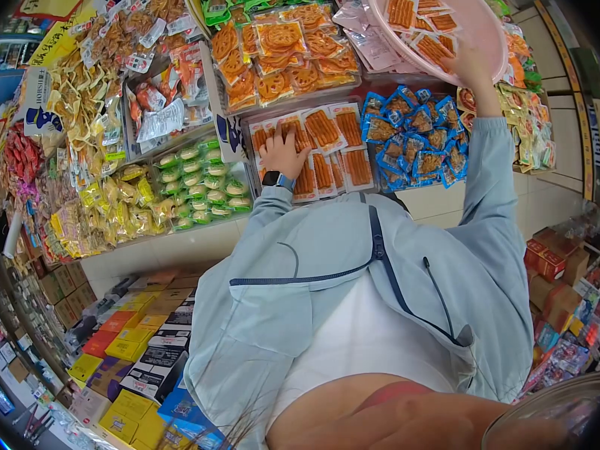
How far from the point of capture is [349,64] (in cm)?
37.8

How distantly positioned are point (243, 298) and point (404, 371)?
16.0 centimetres

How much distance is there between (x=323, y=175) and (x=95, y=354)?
1.34 metres

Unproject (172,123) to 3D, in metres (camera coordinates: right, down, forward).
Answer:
(-0.297, -0.242, 0.447)

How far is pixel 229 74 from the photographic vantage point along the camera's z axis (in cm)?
39.7

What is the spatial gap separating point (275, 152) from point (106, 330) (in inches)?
53.59

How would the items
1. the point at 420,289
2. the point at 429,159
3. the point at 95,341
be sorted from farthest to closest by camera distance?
the point at 95,341
the point at 429,159
the point at 420,289

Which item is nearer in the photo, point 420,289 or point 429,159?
point 420,289

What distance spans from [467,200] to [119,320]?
1.63 meters

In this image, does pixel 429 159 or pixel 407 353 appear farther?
pixel 429 159

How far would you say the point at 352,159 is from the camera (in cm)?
54.3

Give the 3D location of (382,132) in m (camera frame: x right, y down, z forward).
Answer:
(0.200, -0.223, 0.500)

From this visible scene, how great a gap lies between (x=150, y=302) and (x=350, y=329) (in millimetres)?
1489

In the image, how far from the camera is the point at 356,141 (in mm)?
531

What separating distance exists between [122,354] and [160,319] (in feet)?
1.24

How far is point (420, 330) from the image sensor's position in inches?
6.45

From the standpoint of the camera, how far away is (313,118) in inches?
20.61

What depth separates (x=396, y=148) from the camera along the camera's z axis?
0.50 meters

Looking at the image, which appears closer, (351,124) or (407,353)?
(407,353)

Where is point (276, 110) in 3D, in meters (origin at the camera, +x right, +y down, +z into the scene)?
(-0.055, -0.288, 0.530)

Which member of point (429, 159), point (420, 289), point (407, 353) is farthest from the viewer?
point (429, 159)

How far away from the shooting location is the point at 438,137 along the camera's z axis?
47.6cm

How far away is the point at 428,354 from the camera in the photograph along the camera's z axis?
0.491 ft
